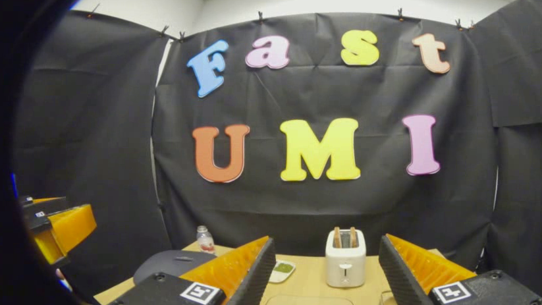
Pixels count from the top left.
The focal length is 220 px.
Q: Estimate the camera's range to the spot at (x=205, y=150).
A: 1055 millimeters
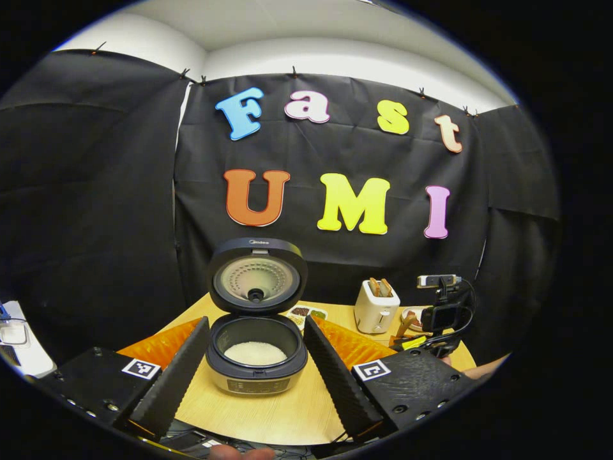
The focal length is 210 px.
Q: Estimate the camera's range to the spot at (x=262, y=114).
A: 824 millimeters
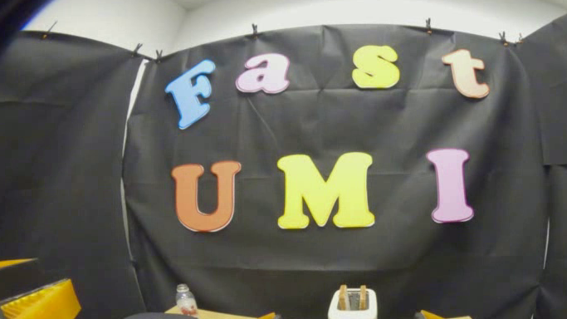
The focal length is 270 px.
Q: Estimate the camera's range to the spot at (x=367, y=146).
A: 1019 millimeters
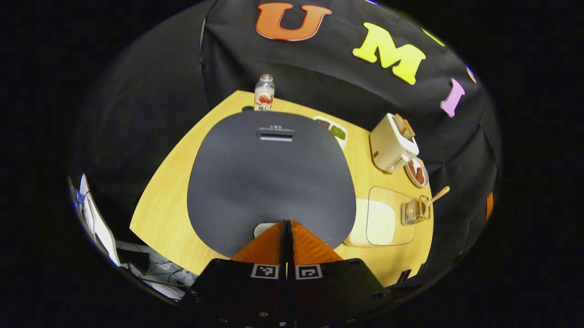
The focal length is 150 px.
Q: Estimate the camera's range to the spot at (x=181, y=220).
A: 242 millimeters
